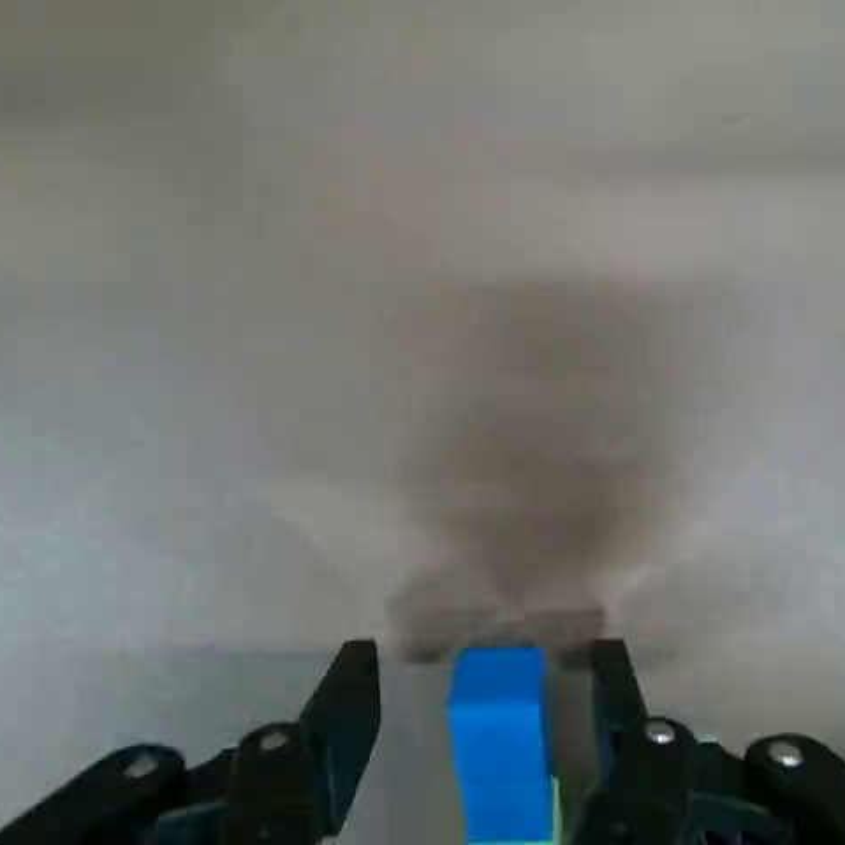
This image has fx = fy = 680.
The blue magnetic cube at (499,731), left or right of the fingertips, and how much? Right by 0.3cm
